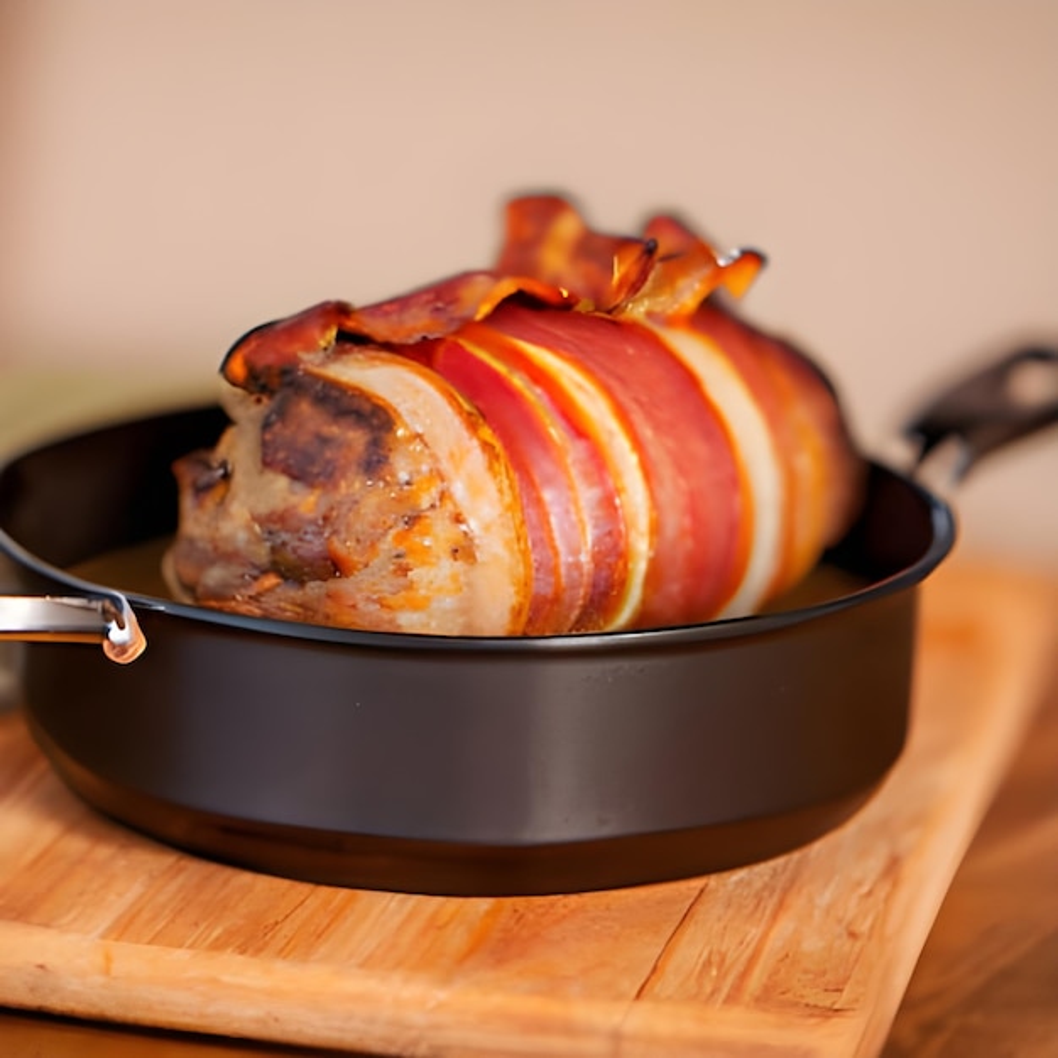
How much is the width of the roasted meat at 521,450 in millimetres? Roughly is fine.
117 mm, roughly.
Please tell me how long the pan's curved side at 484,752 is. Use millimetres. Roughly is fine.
About 222 mm, I think.
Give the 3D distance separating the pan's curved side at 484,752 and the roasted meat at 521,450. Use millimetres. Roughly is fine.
~85 mm
